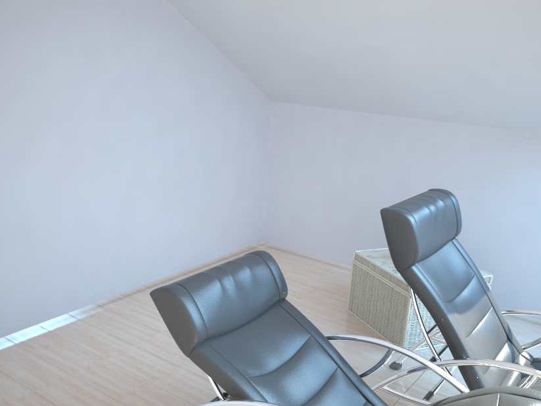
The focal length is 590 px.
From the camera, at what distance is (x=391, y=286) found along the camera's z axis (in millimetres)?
4156

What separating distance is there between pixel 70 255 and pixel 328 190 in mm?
2510

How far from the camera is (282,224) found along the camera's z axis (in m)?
6.00

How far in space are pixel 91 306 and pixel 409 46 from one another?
2956mm

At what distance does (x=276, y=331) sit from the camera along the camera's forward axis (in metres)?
2.83

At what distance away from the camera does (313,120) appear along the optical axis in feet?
18.4

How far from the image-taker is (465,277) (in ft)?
10.8

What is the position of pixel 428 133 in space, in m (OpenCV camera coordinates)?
(1.34, -0.59, 4.97)

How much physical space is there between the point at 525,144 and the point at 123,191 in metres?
3.12

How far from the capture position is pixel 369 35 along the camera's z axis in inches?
154

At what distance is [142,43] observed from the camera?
434 centimetres

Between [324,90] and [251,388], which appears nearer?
[251,388]

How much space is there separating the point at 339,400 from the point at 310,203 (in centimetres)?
322

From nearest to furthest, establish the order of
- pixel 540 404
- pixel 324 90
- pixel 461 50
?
pixel 540 404 → pixel 461 50 → pixel 324 90

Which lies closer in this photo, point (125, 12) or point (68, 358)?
point (68, 358)

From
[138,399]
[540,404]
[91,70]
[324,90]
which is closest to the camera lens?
[540,404]

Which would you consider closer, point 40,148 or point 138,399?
point 138,399

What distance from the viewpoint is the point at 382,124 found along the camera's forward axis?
520 centimetres

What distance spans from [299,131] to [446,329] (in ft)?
10.4

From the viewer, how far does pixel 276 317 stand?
2902 mm

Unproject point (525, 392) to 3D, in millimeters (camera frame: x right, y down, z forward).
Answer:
(1030, 765, 2355)

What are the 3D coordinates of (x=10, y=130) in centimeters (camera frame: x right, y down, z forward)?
(-160, -45, 360)

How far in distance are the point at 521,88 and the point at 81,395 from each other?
3372 mm
